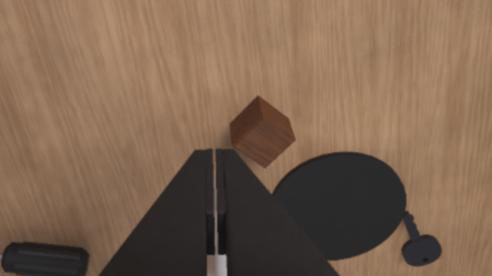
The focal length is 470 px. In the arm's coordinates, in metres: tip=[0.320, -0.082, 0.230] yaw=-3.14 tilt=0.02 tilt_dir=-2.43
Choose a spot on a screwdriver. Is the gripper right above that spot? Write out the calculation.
Screwdriver: pixel (38, 260)
Spot straight below the gripper: (206, 7)
Offset right in the image ≈ -0.114 m
Offset up in the image ≈ -0.166 m
Image right, in the arm's axes = (cos(yaw), sin(yaw)) = (cos(-3.14), sin(-3.14)) = (-1.000, -0.002)
Image up, in the arm's axes = (-sin(yaw), cos(yaw)) = (0.002, -1.000)
Move = offset right · image right + offset up · image up = -0.114 · (-1.000, -0.002) + (-0.166) · (0.002, -1.000) = (0.114, 0.166) m
New position = tip + move = (0.320, -0.082) + (0.114, 0.166) = (0.434, 0.084) m
Distance to move = √(0.114² + 0.166²) = 0.201 m
Lined up (within 0.02 m)? 0.201 ≥ 0.02, so no
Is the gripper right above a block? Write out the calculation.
Block: pixel (261, 131)
Spot straight below the gripper: (206, 7)
Offset right in the image ≈ 0.029 m
Offset up in the image ≈ -0.064 m
Image right, in the arm's axes = (cos(yaw), sin(yaw)) = (cos(-3.14), sin(-3.14)) = (-1.000, -0.002)
Image up, in the arm's axes = (-sin(yaw), cos(yaw)) = (0.002, -1.000)
Move = offset right · image right + offset up · image up = 0.029 · (-1.000, -0.002) + (-0.064) · (0.002, -1.000) = (-0.029, 0.064) m
New position = tip + move = (0.320, -0.082) + (-0.029, 0.064) = (0.291, -0.018) m
Distance to move = √((-0.029)² + 0.064²) = 0.070 m
Lined up (within 0.02 m)? 0.070 ≥ 0.02, so no
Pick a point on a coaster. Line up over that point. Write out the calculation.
Coaster: pixel (343, 202)
Spot straight below the gripper: (206, 7)
Offset right in the image ≈ 0.088 m
Offset up in the image ≈ -0.135 m
Image right, in the arm's axes = (cos(yaw), sin(yaw)) = (cos(-3.14), sin(-3.14)) = (-1.000, -0.002)
Image up, in the arm's axes = (-sin(yaw), cos(yaw)) = (0.002, -1.000)
Move = offset right · image right + offset up · image up = 0.088 · (-1.000, -0.002) + (-0.135) · (0.002, -1.000) = (-0.088, 0.135) m
New position = tip + move = (0.320, -0.082) + (-0.088, 0.135) = (0.232, 0.053) m
Distance to move = √((-0.088)² + 0.135²) = 0.161 m
Lined up already (within 0.02 m)? 0.161 ≥ 0.02, so no
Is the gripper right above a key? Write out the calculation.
Key: pixel (419, 244)
Spot straight below the gripper: (206, 7)
Offset right in the image ≈ 0.146 m
Offset up in the image ≈ -0.177 m
Image right, in the arm's axes = (cos(yaw), sin(yaw)) = (cos(-3.14), sin(-3.14)) = (-1.000, -0.002)
Image up, in the arm's axes = (-sin(yaw), cos(yaw)) = (0.002, -1.000)
Move = offset right · image right + offset up · image up = 0.146 · (-1.000, -0.002) + (-0.177) · (0.002, -1.000) = (-0.146, 0.177) m
New position = tip + move = (0.320, -0.082) + (-0.146, 0.177) = (0.174, 0.095) m
Distance to move = √((-0.146)² + 0.177²) = 0.229 m
Lined up (within 0.02 m)? 0.229 ≥ 0.02, so no
